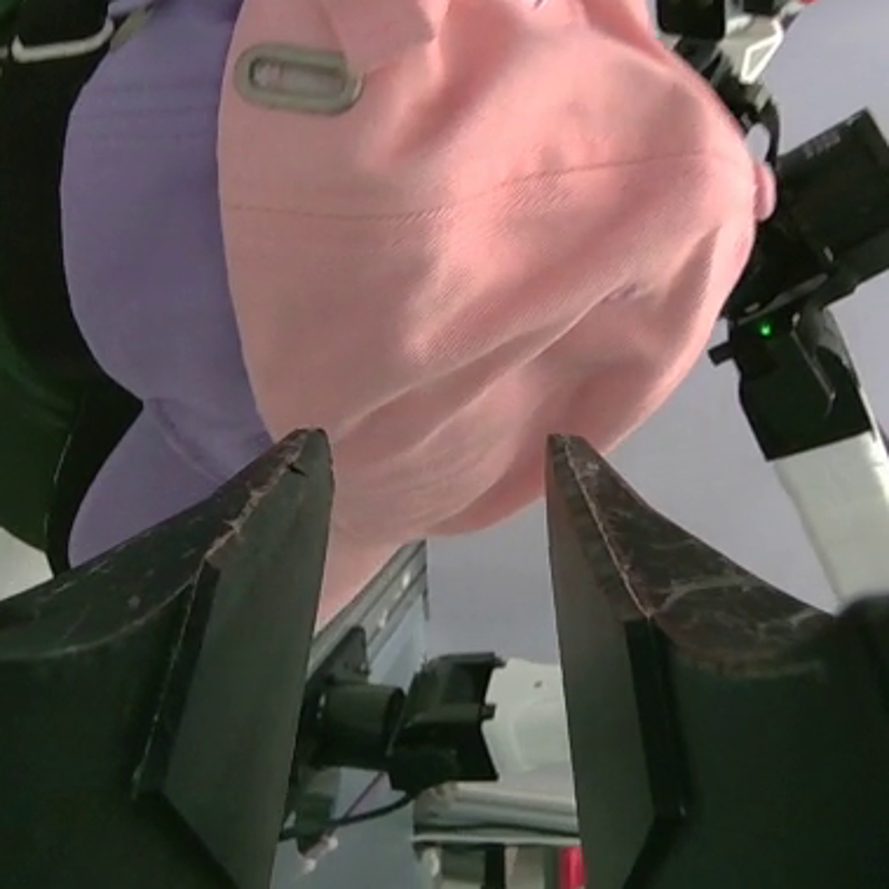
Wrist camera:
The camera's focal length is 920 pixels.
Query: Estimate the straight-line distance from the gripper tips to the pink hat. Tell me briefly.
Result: 0.058 m away.
